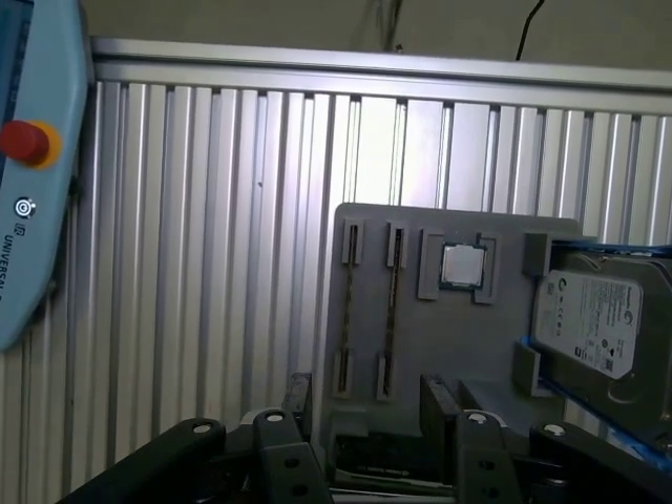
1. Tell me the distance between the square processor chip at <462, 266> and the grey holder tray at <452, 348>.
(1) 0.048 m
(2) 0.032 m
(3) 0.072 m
3
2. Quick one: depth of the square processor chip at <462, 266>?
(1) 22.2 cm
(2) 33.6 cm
2
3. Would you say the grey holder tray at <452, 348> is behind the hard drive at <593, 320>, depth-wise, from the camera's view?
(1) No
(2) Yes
2
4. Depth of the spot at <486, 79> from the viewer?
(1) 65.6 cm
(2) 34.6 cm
2
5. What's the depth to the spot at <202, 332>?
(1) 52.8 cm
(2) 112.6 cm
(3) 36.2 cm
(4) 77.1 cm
3
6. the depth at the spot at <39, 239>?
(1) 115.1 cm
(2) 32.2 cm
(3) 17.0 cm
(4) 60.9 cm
2
